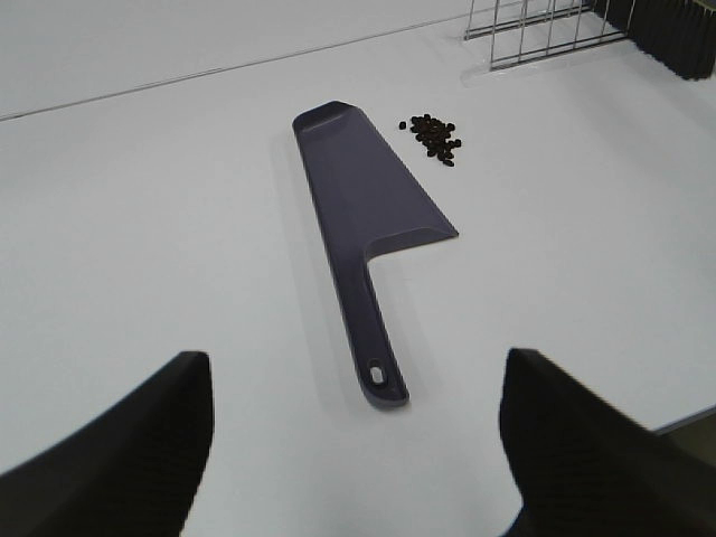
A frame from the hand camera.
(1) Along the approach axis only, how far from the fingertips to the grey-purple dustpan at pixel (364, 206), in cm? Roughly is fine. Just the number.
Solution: 39
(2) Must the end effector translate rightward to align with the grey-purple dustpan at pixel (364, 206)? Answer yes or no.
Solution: Yes
